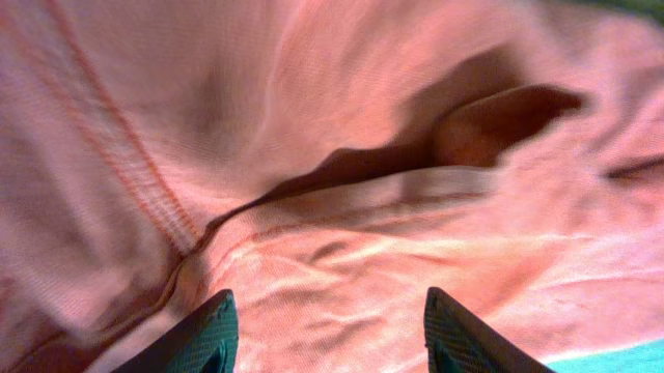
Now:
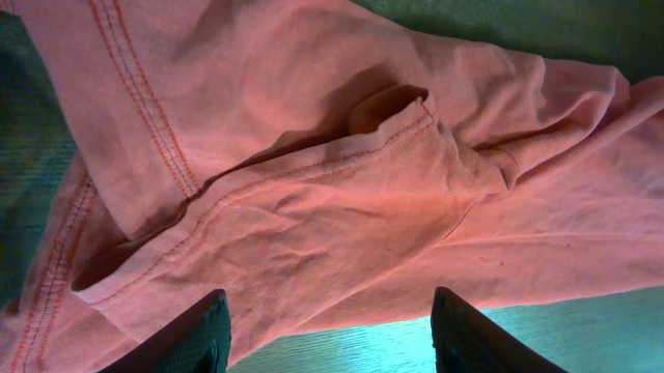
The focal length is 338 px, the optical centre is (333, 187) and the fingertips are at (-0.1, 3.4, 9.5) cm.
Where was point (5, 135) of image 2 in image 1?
out of view
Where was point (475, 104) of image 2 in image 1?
[620, 110]
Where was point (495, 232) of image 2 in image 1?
[582, 272]
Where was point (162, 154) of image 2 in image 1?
[134, 195]
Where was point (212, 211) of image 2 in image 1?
[218, 269]
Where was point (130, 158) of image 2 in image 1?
[73, 210]
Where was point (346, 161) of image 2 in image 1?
[436, 204]
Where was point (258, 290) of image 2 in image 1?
[284, 370]
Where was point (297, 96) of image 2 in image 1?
[365, 97]
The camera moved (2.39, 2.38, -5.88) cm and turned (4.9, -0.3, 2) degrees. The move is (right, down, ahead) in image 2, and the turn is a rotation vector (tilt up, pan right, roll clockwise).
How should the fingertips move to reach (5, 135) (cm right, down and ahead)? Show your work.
Match in image 1: out of view, so can't triangulate
Depth by eye ≈ 14.1 cm
Right of the camera ≈ -13.9 cm
Down from the camera ≈ -2.2 cm
From the fingertips = (right, down, depth) − fingertips = (-13.9, -2.2, 14.1) − (-0.1, 3.4, 9.5) = (-13.8, -5.6, 4.6) cm
Is that point where the fingertips would close? no
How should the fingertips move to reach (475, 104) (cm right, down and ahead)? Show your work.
Match in image 1: (620, 110)
Lens distortion: small
With the camera's turn undone = (620, 110) rotated by (-4.9, 0.3, -2) degrees = (616, 130)
Shift in x = 616 − 475 = 141 px
Pixels from centre = 616 − 333 = 283 px
Depth = (focal length × move right − pixels from centre × move ahead) / shift = (338 × 2.39 − 283 × (-5.88)) / 141 = (807.82 − (-1664.04)) / 141 = 2471.86 / 141 = 17.5 cm
Right of the camera = (x − centre x) × depth / focal length = (475 − 333) × 17.5 / 338 = 7.4 cm
Down from the camera = (y − centre y) × depth / focal length = (104 − 187) × 17.5 / 338 = -4.3 cm
From the fingertips = (right, down, depth) − fingertips = (7.4, -4.3, 17.5) − (-0.1, 3.4, 9.5) = (7.5, -7.7, 8.0) cm
Is that point where the fingertips would close? no
